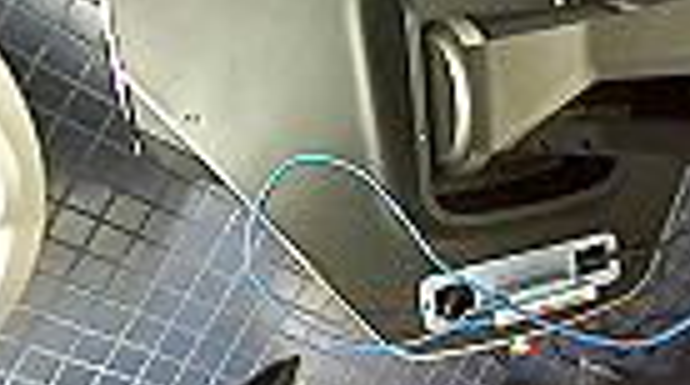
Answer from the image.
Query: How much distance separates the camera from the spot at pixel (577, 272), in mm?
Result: The camera is 439 millimetres from the spot at pixel (577, 272).
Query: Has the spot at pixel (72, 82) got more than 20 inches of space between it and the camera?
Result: Yes.
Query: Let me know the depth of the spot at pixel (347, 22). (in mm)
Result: I'd say 373 millimetres.
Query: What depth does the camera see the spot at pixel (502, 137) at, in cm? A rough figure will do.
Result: Looks like 29 centimetres.
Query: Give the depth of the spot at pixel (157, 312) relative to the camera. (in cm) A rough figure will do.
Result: I'd say 69 centimetres.
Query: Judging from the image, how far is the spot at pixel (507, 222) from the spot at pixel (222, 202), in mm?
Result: Just about 421 millimetres.
